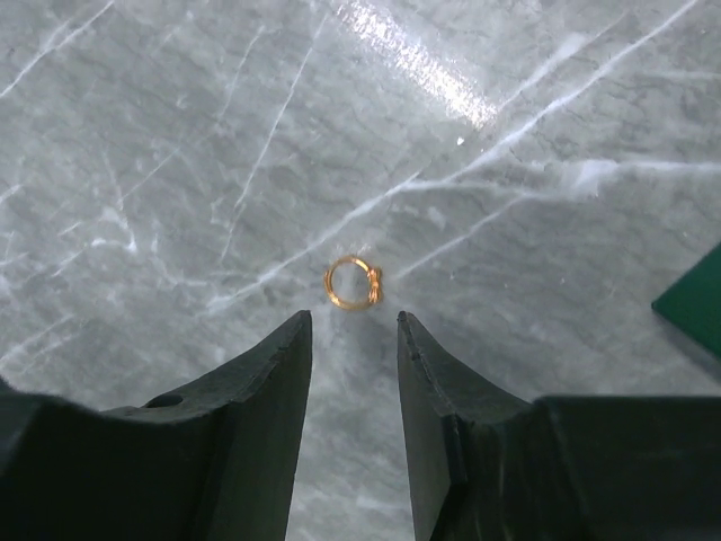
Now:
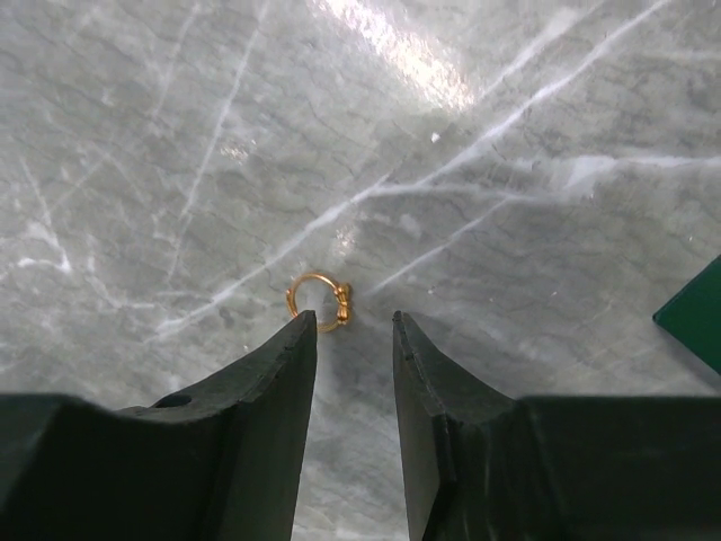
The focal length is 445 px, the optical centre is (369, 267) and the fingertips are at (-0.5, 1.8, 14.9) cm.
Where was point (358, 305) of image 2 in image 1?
[387, 287]
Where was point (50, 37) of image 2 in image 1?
[137, 51]
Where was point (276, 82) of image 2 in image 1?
[325, 91]
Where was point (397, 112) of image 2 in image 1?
[428, 118]
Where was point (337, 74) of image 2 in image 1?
[378, 86]
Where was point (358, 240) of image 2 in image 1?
[390, 229]
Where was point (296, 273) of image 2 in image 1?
[334, 257]
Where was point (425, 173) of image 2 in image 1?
[450, 171]
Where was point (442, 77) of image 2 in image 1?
[468, 89]
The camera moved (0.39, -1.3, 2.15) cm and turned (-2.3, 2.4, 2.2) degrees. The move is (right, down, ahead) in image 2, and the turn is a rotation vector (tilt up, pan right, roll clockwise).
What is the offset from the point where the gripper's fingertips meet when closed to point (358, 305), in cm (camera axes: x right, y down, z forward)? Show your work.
In image 1: (387, 287)
Lens distortion: small
With the camera's turn undone = (387, 287) rotated by (2.3, -2.4, -2.2) degrees = (369, 269)
Disparity in y = 269 − 305 = -36 px
Pixels from centre = 269 − 267 = 2 px
Depth = (focal length × move down − pixels from centre × move ahead) ÷ disparity = (445 × (-1.3) − 2 × 2.15) ÷ (-36) = (-578.5 − 4.3) ÷ (-36) = -582.8 ÷ (-36) = 16.2 cm
Right of the camera = (x − centre x) × depth ÷ focal length = (358 − 369) × 16.2 ÷ 445 = -0.4 cm
Down from the camera = (y − centre y) × depth ÷ focal length = (305 − 267) × 16.2 ÷ 445 = 1.4 cm
From the fingertips = (right, down, depth) − fingertips = (-0.4, 1.4, 16.2) − (-0.5, 1.8, 14.9) = (0.1, -0.4, 1.3) cm
Is that point where the fingertips would close? maybe
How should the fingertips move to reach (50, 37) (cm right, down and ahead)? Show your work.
In image 1: (137, 51)
Lens distortion: small
With the camera's turn undone = (137, 51) rotated by (2.3, -2.4, -2.2) degrees = (99, 33)
Disparity in x = 99 − 50 = 49 px
Pixels from centre = 99 − 369 = -270 px
Depth = (focal length × move right − pixels from centre × move ahead) ÷ disparity = (445 × 0.39 − (-270) × 2.15) ÷ 49 = (173.55 − (-580.5)) ÷ 49 = 754.05 ÷ 49 = 15.4 cm
Right of the camera ≈ -11.2 cm
Down from the camera ≈ -8.1 cm
From the fingertips = (right, down, depth) − fingertips = (-11.2, -8.1, 15.4) − (-0.5, 1.8, 14.9) = (-10.7, -9.9, 0.5) cm
Is that point where the fingertips would close? no
